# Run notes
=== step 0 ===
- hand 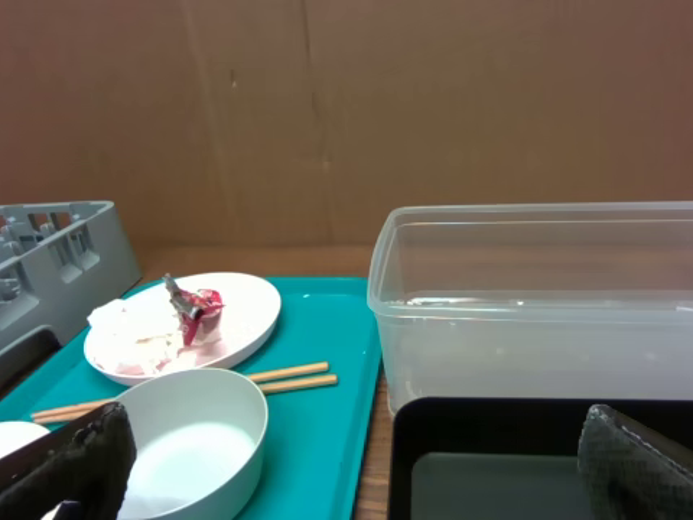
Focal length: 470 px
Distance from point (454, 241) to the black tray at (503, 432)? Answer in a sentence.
The estimated distance from point (454, 241) to the black tray at (503, 432) is 200 mm.

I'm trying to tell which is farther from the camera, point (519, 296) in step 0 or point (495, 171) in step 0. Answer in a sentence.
Comparing point (519, 296) in step 0 with point (495, 171) in step 0, the object at greater depth is point (495, 171) in step 0.

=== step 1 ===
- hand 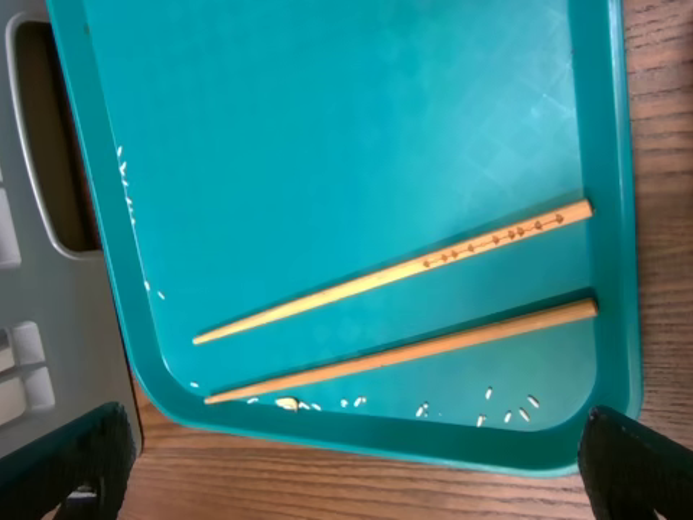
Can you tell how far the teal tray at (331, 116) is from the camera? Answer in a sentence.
In this image, the depth of the teal tray at (331, 116) is roughly 230 mm.

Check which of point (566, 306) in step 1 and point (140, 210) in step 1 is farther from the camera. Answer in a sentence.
Of the pair point (566, 306) in step 1 and point (140, 210) in step 1, the one farther out is point (140, 210) in step 1.

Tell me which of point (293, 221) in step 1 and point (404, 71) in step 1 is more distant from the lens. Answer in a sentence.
Of the pair point (293, 221) in step 1 and point (404, 71) in step 1, the one farther out is point (293, 221) in step 1.

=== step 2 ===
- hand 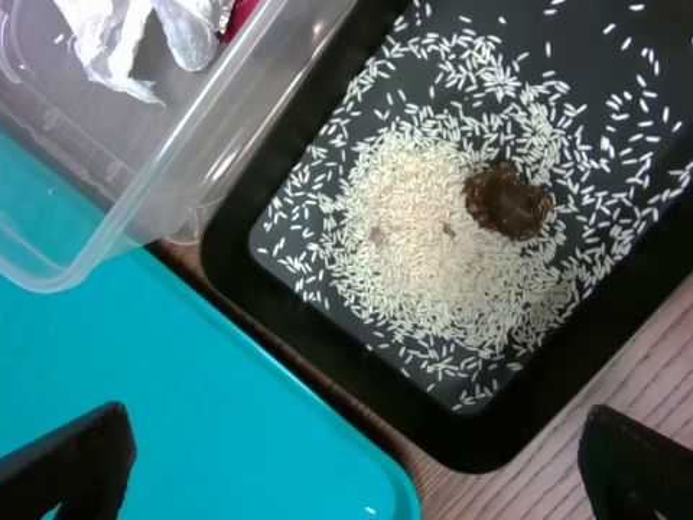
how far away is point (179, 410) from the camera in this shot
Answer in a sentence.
The range from the camera to point (179, 410) is 290 mm.

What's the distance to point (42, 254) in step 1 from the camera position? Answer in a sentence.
From the lens, point (42, 254) in step 1 is about 299 mm away.

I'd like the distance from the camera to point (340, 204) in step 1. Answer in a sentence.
As far as I can tell, point (340, 204) in step 1 is 237 mm from the camera.

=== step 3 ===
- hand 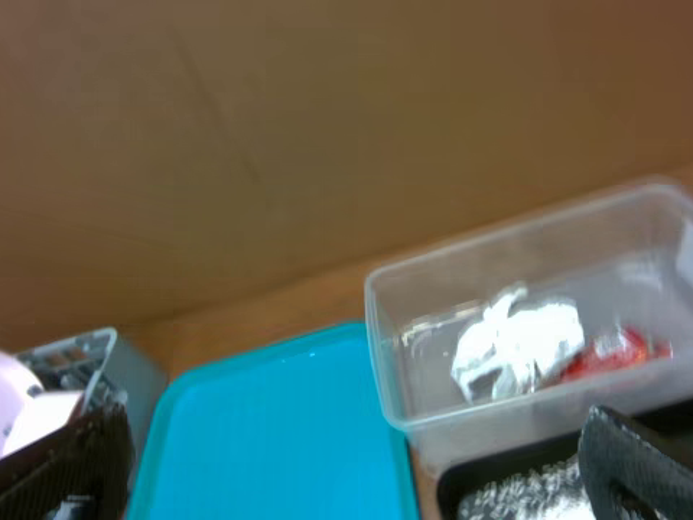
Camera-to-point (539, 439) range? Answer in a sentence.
Point (539, 439) is at a depth of 404 mm.

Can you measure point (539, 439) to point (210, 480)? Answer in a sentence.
The direct distance between point (539, 439) and point (210, 480) works out to 342 mm.

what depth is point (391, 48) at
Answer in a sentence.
Point (391, 48) has a depth from the camera of 495 mm.

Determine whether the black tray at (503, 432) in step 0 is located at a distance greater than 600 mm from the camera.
No

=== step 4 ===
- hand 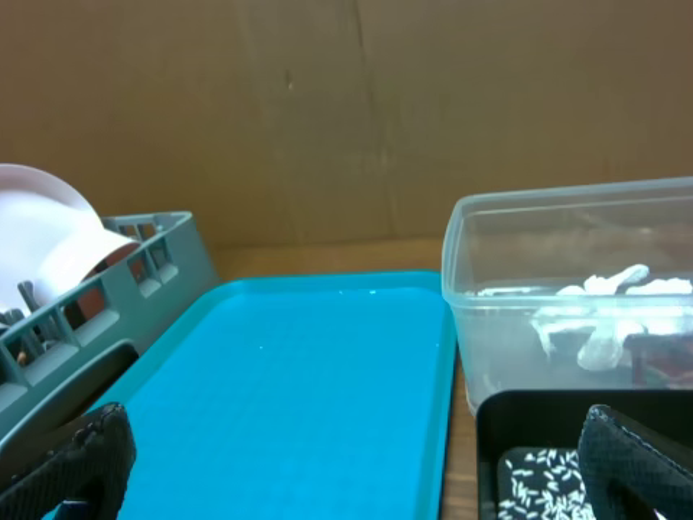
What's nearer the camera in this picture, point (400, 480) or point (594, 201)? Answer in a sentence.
Checking point (400, 480) against point (594, 201), the one with less depth is point (400, 480).

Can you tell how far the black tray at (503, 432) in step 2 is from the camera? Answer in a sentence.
The distance from the camera to the black tray at (503, 432) in step 2 is 255 mm.

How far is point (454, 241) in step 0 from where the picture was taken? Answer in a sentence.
From the lens, point (454, 241) in step 0 is about 453 mm away.

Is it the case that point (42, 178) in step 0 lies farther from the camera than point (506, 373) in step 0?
Yes

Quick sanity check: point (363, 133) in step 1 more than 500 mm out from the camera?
No

